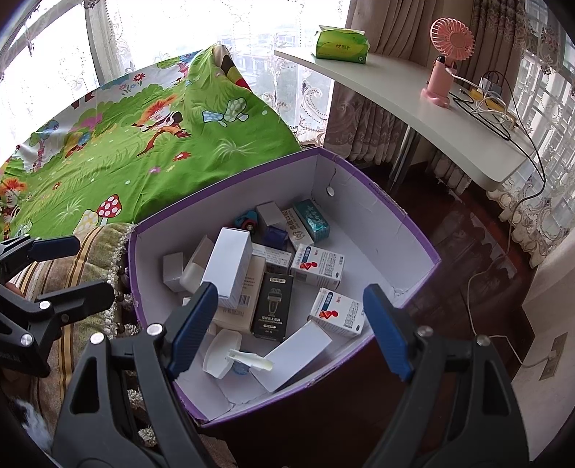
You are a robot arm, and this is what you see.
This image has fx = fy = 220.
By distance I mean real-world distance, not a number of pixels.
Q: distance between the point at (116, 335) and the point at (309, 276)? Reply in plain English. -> Just about 242 millimeters.
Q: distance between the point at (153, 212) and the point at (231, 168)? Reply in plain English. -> Just about 128 millimeters.
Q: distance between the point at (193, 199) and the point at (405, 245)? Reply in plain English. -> Just about 279 millimeters.
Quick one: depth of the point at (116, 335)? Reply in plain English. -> Its depth is about 142 millimeters.
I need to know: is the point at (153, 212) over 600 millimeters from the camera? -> no
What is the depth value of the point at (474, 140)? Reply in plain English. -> Its depth is about 226 millimeters.
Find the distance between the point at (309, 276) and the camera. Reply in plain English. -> It's roughly 297 millimeters from the lens.
